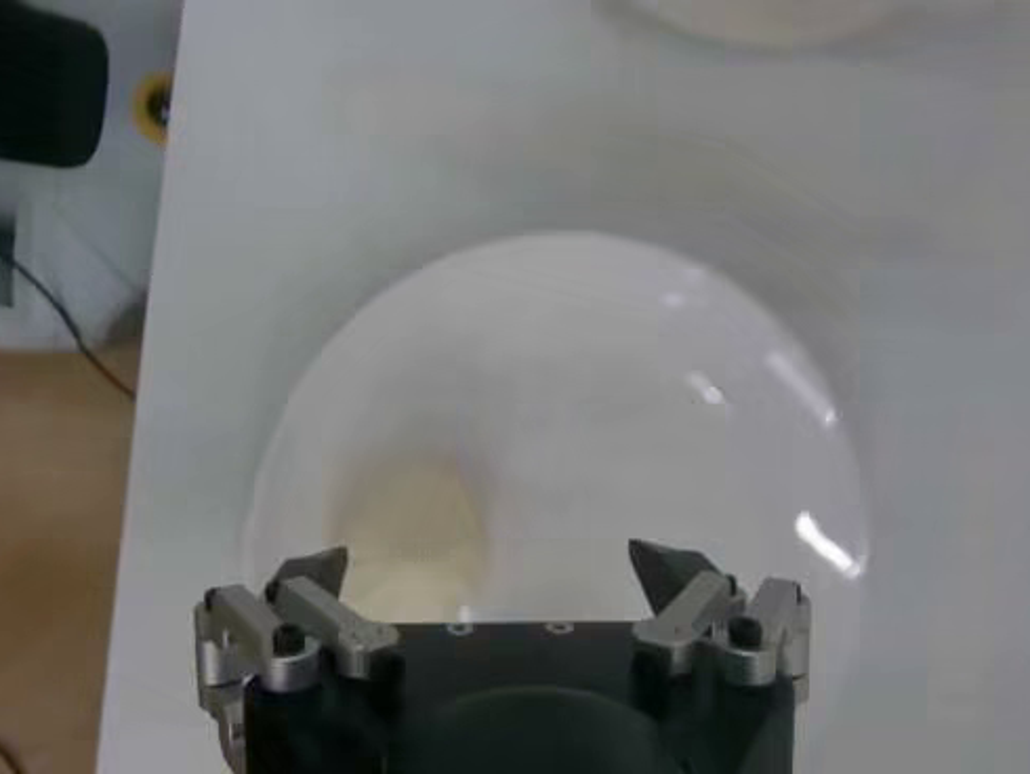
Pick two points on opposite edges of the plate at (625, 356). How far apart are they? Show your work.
Actual size ≈ 29.0 cm
Edge pixels: (293, 393), (861, 492)
Size in pixels = √((861 − 293)² + (492 − 393)²) = 577 px
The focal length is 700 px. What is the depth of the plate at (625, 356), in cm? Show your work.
Distance from the camera = focal length × actual size / size in pixels = 700 × 29.0 / 577 = 35.2 cm
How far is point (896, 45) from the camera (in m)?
0.380
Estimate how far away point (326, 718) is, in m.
0.137
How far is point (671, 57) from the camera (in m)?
0.364
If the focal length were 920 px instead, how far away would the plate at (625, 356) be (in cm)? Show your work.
Distance from the camera = focal length × actual size / size in pixels = 920 × 29.0 / 577 = 46.2 cm
